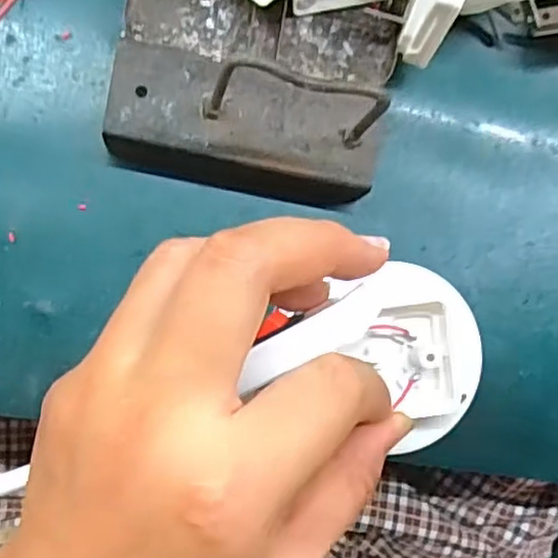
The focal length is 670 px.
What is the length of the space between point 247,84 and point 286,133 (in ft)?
0.08

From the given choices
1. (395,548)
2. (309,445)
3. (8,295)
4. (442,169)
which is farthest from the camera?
(395,548)

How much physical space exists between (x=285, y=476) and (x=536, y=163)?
222mm

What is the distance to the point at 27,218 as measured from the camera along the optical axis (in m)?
0.28

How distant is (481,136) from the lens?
1.012ft

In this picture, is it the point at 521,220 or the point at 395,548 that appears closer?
the point at 521,220

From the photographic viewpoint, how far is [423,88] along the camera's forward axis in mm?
305

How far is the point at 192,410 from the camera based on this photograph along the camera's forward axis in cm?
14.8

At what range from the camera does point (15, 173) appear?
0.28 meters

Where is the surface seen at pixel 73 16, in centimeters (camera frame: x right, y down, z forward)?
(-8.6, -10.8, 28.4)

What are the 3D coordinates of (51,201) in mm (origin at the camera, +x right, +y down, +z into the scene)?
(-94, -32, 277)

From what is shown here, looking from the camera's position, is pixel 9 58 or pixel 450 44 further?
pixel 450 44

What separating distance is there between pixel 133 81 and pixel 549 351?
0.22 meters

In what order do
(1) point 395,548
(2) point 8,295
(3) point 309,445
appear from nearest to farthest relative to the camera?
(3) point 309,445 < (2) point 8,295 < (1) point 395,548

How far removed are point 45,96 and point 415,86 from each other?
0.523 ft

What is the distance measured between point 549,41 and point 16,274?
259mm

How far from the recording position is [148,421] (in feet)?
0.49

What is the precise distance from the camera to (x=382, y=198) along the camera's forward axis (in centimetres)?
30.3

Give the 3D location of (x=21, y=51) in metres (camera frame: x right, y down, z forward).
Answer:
(-0.106, -0.093, 0.280)

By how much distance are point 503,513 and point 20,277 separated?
0.28m

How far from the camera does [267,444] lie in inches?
5.94

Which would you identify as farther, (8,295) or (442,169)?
(442,169)

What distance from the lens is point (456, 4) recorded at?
0.824ft
